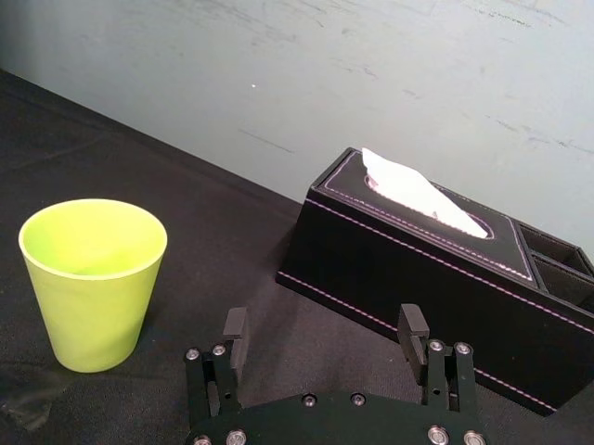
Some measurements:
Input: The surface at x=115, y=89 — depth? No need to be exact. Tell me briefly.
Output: The camera is separated from the surface at x=115, y=89 by 0.77 meters.
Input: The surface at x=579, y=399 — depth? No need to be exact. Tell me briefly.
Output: The camera is separated from the surface at x=579, y=399 by 0.31 meters.
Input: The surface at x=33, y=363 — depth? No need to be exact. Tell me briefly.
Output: The camera is separated from the surface at x=33, y=363 by 0.20 meters.
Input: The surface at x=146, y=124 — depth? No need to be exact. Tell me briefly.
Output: The camera is separated from the surface at x=146, y=124 by 0.78 meters.
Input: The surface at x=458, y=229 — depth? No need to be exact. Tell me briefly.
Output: The camera is separated from the surface at x=458, y=229 by 0.28 meters.
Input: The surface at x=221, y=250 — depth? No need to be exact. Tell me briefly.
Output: The camera is separated from the surface at x=221, y=250 by 0.33 meters.
